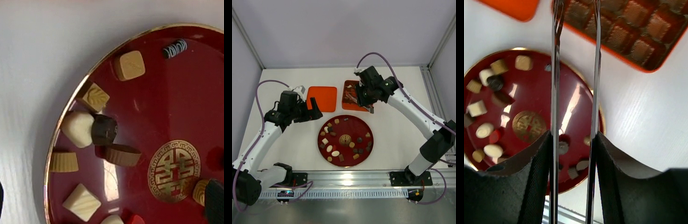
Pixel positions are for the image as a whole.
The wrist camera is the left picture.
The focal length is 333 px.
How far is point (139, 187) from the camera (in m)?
0.34
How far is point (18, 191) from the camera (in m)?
0.29
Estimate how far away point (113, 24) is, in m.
0.31
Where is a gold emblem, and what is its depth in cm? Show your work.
Position in the image: (174, 170)
Endpoints: (159, 200), (188, 142)
Apparent span = √((188 - 159)² + (200 - 142)²) = 65 px
True span ≈ 7.0 cm
Depth = focal length × true span / apparent span = 333 × 7.0 / 65 = 35.9 cm
